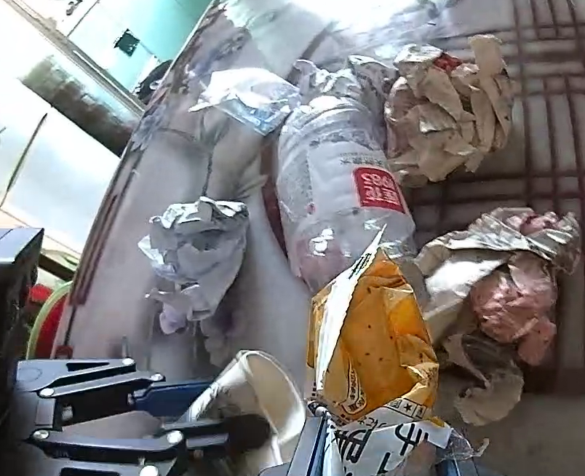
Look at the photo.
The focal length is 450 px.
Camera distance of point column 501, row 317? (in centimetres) 13.8 cm
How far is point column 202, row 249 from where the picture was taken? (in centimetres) 26.4 cm
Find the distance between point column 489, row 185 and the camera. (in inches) 8.8 in
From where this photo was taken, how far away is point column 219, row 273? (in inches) 10.7 in
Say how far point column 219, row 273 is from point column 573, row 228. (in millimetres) 198 mm
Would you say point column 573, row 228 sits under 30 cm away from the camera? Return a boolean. True
